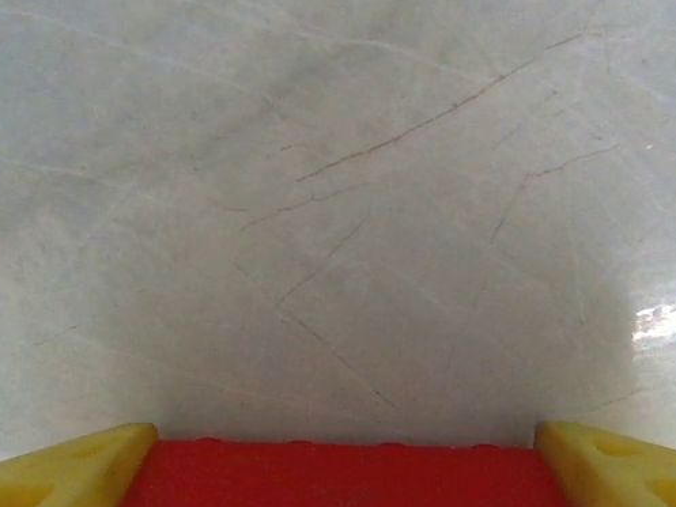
The depth at point <127, 329> is 88 millimeters.
Along the camera's viewing axis, point <125, 336> is 88 millimeters out.
Seen from the camera, the red brick at <346, 495> lies at a depth of 76 millimeters.
The offset in depth of point <191, 345> relative to point <649, 490> is 21 millimeters.
Measured point to point, the red brick at <346, 495> and point <125, 336> are 44 millimeters apart.
Point <230, 498> is at a depth of 76 millimeters.
Point <444, 215> and point <191, 345> sit about 46 millimeters from each other.
